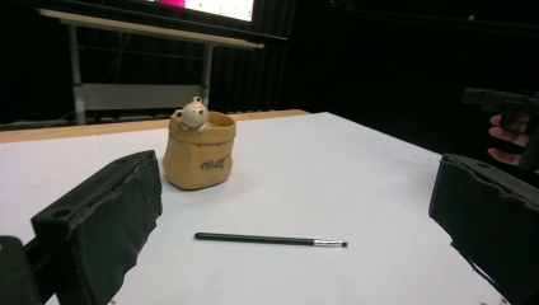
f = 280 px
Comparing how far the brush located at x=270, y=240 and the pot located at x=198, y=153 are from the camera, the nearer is the brush.
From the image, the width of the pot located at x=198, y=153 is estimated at three inches.
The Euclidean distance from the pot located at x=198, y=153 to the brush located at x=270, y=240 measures five inches.
